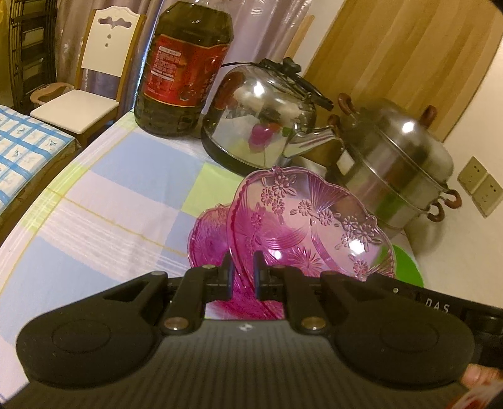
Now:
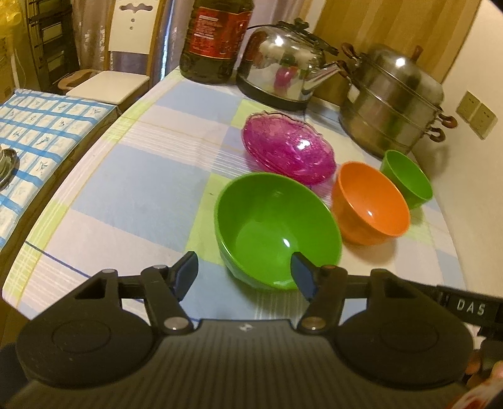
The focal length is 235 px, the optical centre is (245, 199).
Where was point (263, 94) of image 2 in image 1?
[230, 159]
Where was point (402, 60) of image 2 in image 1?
[411, 124]
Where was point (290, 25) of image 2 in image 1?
[277, 65]
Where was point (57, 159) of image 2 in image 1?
[4, 200]
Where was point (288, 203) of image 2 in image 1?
hidden
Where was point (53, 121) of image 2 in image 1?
[9, 148]
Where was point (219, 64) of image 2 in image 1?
[179, 114]
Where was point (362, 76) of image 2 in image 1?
[359, 141]
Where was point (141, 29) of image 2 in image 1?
[117, 47]
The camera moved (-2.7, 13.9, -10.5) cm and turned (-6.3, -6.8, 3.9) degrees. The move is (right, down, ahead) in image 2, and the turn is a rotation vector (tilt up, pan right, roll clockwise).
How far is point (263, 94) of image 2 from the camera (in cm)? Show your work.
Match in image 1: (230, 159)
Lens distortion: too large to triangulate
Depth by eye ≈ 56.3 cm
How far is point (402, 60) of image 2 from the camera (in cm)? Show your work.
Match in image 1: (411, 124)
Lens distortion: too large to triangulate
Depth by eye ≈ 40.5 cm
